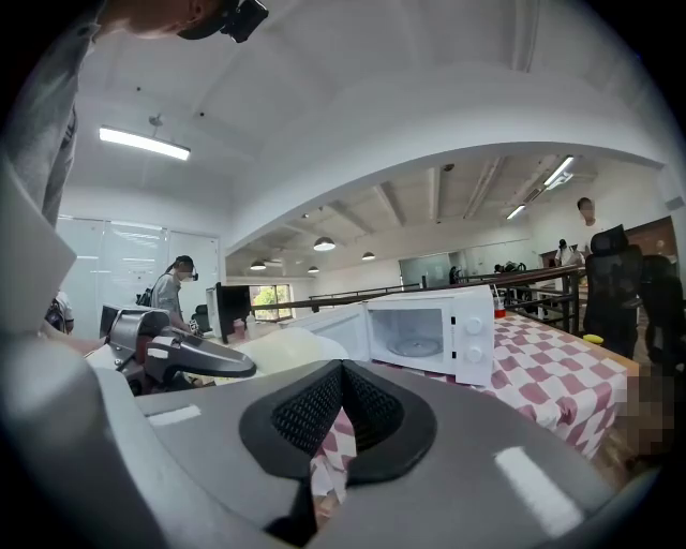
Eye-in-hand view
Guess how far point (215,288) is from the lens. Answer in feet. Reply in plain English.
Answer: The scene depth at point (215,288) is 3.3 ft.
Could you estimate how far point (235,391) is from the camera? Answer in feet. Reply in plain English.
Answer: From where the picture was taken, point (235,391) is about 0.2 ft away.
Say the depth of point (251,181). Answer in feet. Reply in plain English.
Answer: The z-distance from the camera to point (251,181) is 7.8 ft.
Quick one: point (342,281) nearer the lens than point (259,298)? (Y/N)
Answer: N.
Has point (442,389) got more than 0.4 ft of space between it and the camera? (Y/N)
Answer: N.
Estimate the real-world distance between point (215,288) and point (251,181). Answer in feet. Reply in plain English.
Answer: distance from point (215,288) to point (251,181) is roughly 7.6 ft
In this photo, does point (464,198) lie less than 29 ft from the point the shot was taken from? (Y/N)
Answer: Y.
